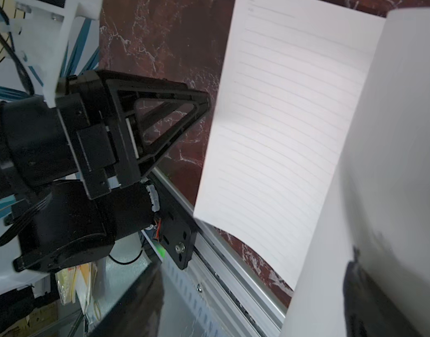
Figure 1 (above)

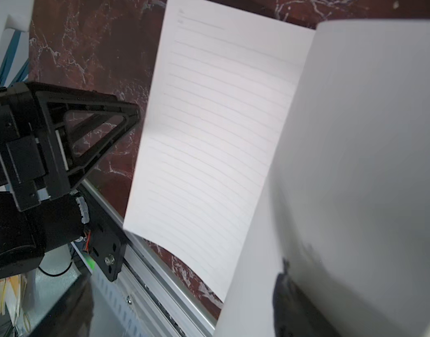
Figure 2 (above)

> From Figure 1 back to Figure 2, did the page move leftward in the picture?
yes
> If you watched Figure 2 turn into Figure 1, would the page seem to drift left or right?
right
